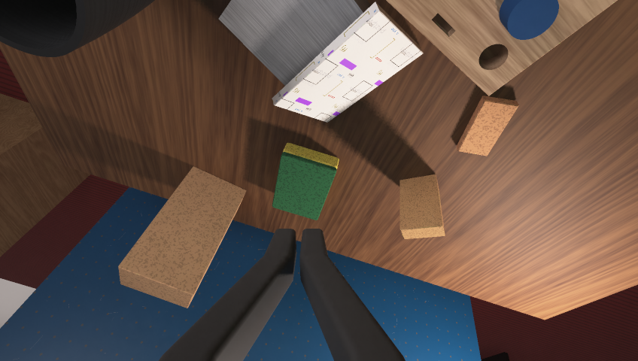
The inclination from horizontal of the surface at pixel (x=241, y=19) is 0 deg.
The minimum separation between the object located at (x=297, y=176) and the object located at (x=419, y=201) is 0.08 m.
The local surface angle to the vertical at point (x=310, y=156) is 1 deg.
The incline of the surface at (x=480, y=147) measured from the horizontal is 0 deg.
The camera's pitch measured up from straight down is 46 deg.
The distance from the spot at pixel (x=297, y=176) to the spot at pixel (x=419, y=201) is 0.14 m.
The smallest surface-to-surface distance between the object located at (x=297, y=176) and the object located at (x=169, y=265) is 0.04 m.
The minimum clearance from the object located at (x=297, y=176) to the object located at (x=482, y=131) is 0.12 m.
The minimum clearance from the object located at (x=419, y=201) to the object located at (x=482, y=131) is 0.04 m.
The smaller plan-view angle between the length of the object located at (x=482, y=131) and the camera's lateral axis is 86 deg.
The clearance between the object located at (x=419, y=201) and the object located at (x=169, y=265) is 0.21 m.
